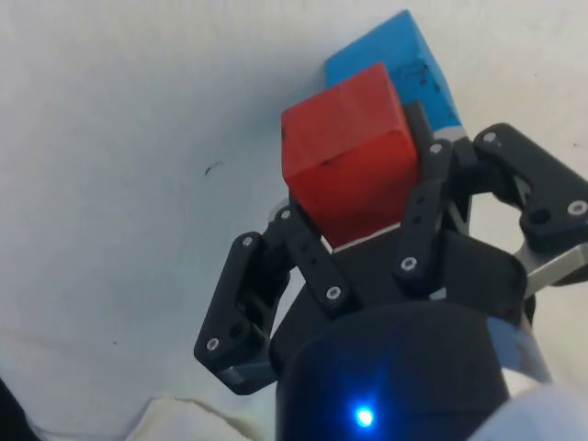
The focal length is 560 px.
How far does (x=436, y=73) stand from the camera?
279 millimetres

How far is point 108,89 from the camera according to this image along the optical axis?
0.322 metres

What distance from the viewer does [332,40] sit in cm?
30.0

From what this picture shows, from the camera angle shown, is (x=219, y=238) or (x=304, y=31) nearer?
(x=304, y=31)

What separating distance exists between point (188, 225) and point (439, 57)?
19.8 centimetres

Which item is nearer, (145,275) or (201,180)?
(201,180)

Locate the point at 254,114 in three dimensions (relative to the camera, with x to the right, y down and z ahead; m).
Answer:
(-0.025, -0.069, 0.332)

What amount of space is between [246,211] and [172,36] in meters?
0.128

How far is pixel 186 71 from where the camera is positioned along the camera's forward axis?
313 mm

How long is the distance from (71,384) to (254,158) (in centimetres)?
31.9

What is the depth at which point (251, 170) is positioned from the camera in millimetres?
359

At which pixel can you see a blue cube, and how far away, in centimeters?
(404, 65), 25.6 centimeters

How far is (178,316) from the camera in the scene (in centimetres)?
46.2

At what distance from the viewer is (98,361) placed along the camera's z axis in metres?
0.505

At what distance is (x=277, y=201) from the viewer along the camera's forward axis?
376 mm

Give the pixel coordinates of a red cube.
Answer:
(348, 151)

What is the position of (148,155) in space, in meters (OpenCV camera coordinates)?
(-0.093, -0.047, 0.352)

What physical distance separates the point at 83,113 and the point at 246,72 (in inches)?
4.00

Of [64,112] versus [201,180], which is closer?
[64,112]
